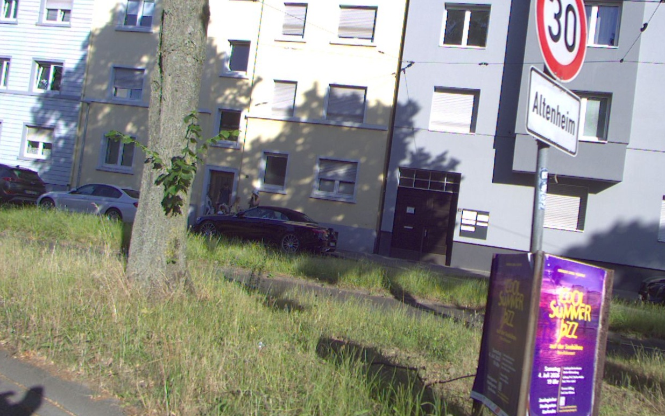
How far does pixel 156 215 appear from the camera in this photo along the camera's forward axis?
19.7 feet

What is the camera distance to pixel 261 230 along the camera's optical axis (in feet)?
56.4

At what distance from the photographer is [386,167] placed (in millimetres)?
20753

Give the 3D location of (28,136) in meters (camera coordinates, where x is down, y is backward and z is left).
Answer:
(-3.18, -26.54, 13.97)

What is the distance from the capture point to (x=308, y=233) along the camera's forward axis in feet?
54.8

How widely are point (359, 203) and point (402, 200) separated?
5.58 ft

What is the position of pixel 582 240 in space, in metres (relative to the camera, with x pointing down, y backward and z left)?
(1.12, -18.01, -8.89)

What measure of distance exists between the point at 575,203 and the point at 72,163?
21.6 meters

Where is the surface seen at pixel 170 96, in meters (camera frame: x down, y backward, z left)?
(-1.15, -5.98, 1.72)

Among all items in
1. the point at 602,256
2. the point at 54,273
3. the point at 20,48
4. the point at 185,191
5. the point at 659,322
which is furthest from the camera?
the point at 20,48

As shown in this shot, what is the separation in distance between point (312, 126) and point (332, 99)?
1.30 m

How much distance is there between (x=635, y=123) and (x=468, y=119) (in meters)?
5.87

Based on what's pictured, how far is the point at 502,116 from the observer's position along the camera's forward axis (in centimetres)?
1915

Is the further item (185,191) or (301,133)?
(301,133)

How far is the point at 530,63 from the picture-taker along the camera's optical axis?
90.7 inches

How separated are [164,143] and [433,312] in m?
5.25

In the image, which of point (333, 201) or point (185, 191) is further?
point (333, 201)

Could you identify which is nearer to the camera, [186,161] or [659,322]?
[186,161]

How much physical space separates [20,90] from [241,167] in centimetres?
1186

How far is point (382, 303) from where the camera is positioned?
954 centimetres

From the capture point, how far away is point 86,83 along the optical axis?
25.5m

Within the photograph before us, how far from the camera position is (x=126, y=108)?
24.7 meters

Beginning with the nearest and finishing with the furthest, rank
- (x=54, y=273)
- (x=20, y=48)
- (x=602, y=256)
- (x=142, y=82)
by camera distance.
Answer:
(x=54, y=273) < (x=602, y=256) < (x=142, y=82) < (x=20, y=48)
